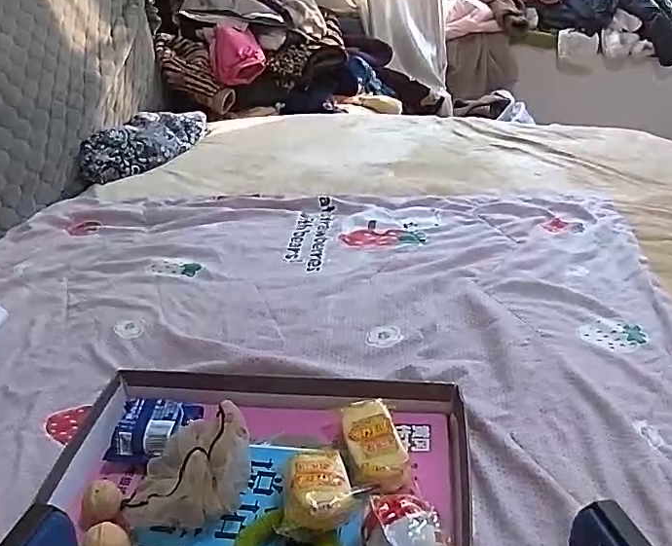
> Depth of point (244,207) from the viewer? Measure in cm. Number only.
95.1
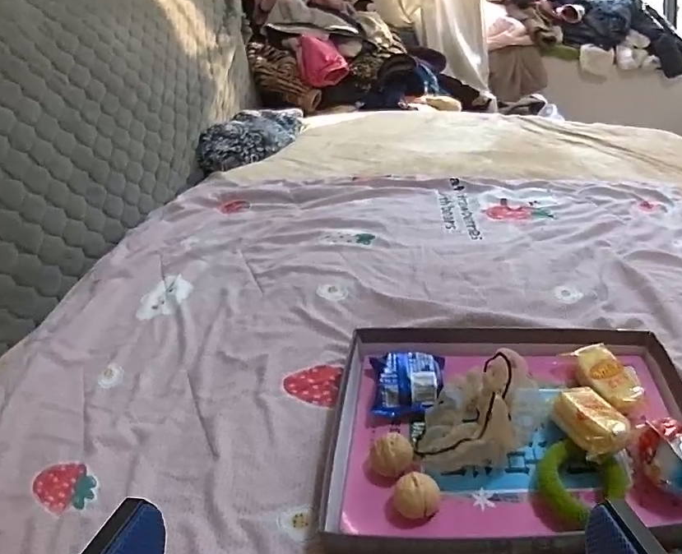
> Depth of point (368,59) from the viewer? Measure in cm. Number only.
180.9
